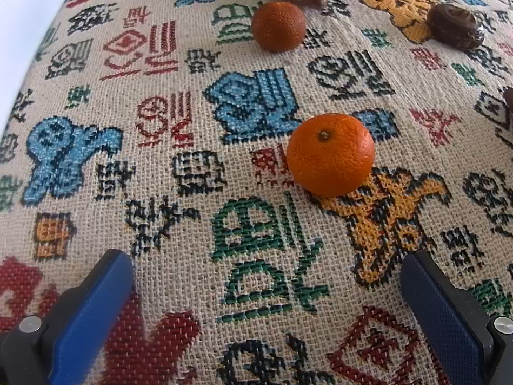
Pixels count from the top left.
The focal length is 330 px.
If a robot that mixes up left and right were told to grab the one on the left in this view, which of the brown taro or the bright mandarin @ (331, 154) would it grab?

the brown taro

After mirroring the image left-to-right, would the bright mandarin @ (331, 154) sit to the left or right of the brown taro?

right

Discarding the one that sits higher in the picture, which of the brown taro or the bright mandarin @ (331, 154) is kept?

the bright mandarin

Would the camera flash's light be weaker by the time it reached the brown taro than at the bright mandarin @ (331, 154)?

yes

Switching sharp focus from the bright mandarin @ (331, 154) to the brown taro, should the focus distance move nearer or farther?

farther

